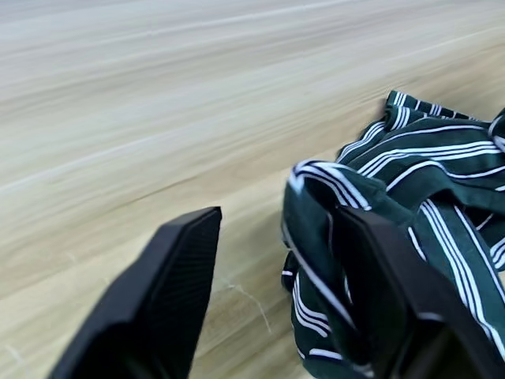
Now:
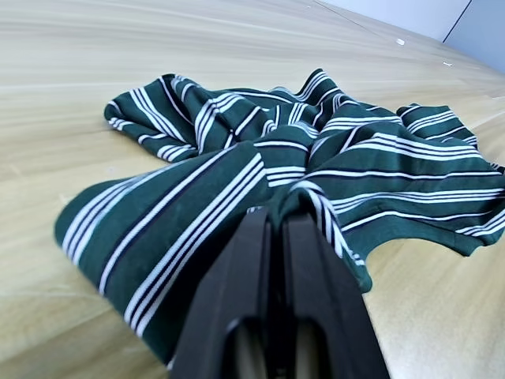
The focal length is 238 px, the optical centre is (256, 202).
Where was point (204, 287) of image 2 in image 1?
on the gripper
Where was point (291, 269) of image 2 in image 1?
on the gripper
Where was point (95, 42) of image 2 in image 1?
[117, 87]
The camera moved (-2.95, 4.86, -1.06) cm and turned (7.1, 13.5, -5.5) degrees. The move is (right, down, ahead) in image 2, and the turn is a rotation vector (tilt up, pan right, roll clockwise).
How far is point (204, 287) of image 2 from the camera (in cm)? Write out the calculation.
Match in image 1: it moves with the camera, so can't triangulate
Estimated depth ≈ 6.0 cm
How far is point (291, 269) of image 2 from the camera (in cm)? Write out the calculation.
Match in image 1: it moves with the camera, so can't triangulate
Estimated depth ≈ 6.3 cm
